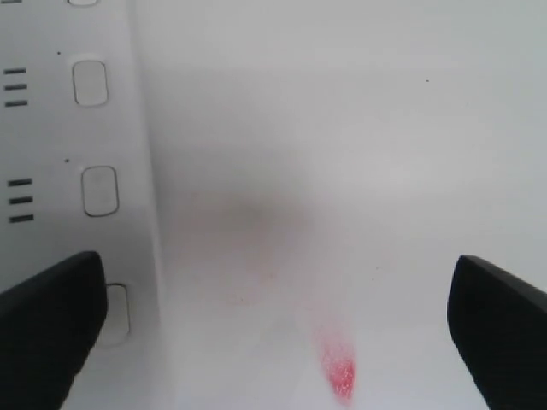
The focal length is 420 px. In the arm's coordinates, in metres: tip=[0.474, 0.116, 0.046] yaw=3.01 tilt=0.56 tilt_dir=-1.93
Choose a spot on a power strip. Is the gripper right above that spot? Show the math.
Power strip: at (77, 191)
Going straight down, the gripper lands at: (252, 293)
Gap right in the picture ≈ -0.066 m
Gap up in the picture ≈ 0.036 m
Picture right, in the arm's axes = (cos(yaw), sin(yaw)) = (cos(3.01), sin(3.01)) = (-0.991, 0.131)
Picture up, in the arm's axes = (-sin(yaw), cos(yaw)) = (-0.131, -0.991)
Move = gap right × picture right + gap up × picture up = -0.066 × (-0.991, 0.131) + 0.036 × (-0.131, -0.991) = (0.061, -0.044) m
Goal = tip + move = (0.474, 0.116) + (0.061, -0.044) = (0.535, 0.072) m
Length of the move = √(0.061² + (-0.044)²) = 0.075 m
Lined up (within 0.02 m)? 0.075 ≥ 0.02, so no
